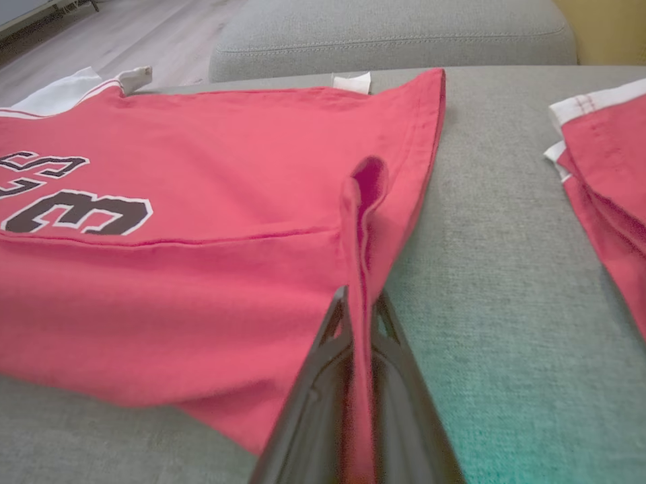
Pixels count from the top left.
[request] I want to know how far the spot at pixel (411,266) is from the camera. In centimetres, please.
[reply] 13.6 centimetres
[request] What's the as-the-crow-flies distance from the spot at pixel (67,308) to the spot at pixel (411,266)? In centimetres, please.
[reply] 13.7 centimetres
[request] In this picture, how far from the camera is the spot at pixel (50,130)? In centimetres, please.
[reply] 27.6 centimetres
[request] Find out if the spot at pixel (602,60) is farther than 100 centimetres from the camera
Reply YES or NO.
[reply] NO
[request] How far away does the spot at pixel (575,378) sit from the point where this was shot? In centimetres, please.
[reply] 9.9 centimetres
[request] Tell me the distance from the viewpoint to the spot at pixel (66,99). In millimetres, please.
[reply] 325 millimetres
